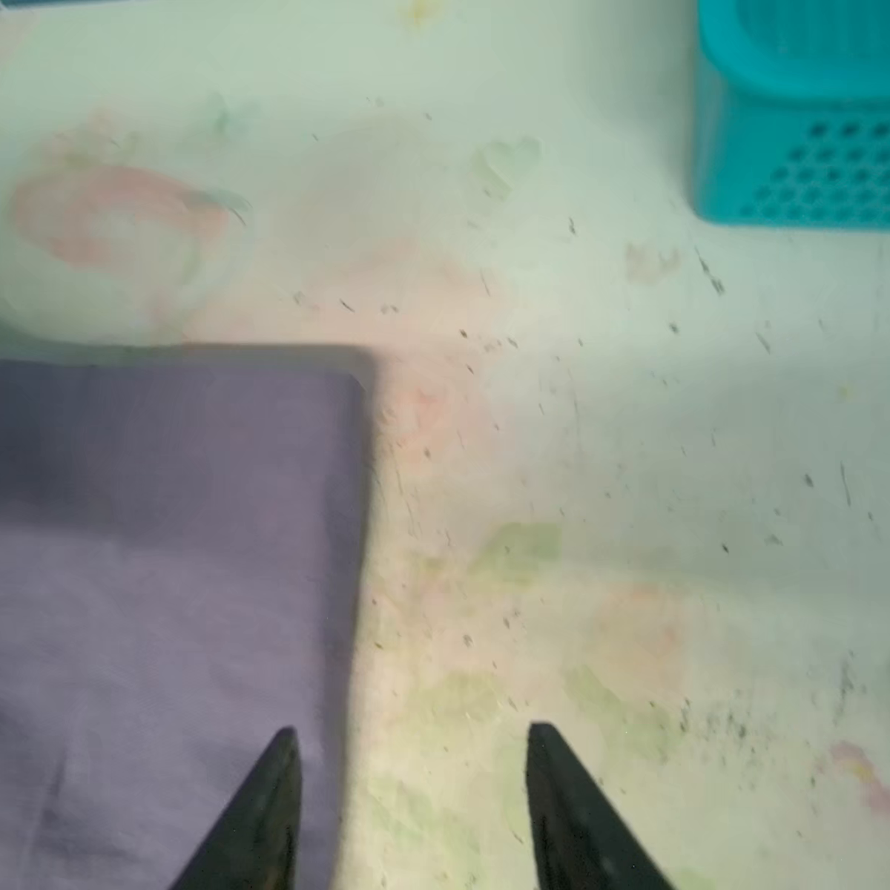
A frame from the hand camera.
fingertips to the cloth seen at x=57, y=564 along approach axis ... 13.4 cm
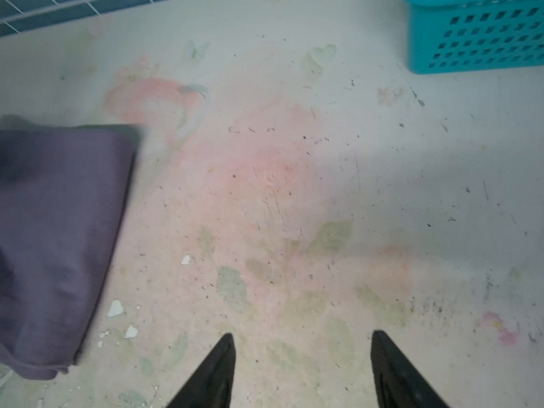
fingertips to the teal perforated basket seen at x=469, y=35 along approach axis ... 17.9 cm
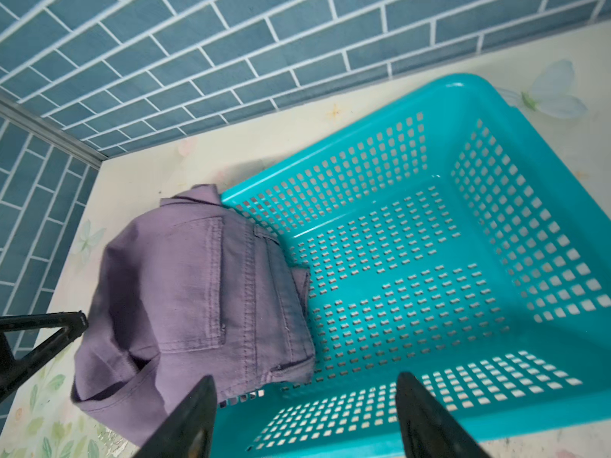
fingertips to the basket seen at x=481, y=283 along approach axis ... 15.4 cm
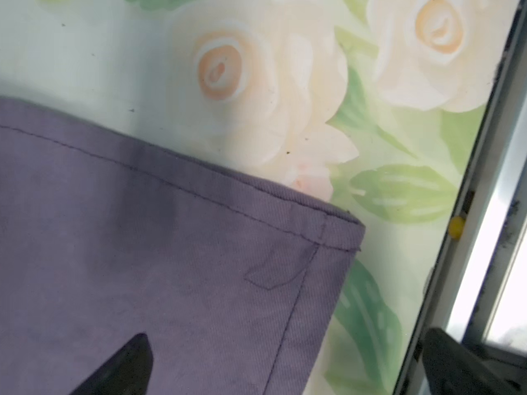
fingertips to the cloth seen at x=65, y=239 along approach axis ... 5.0 cm
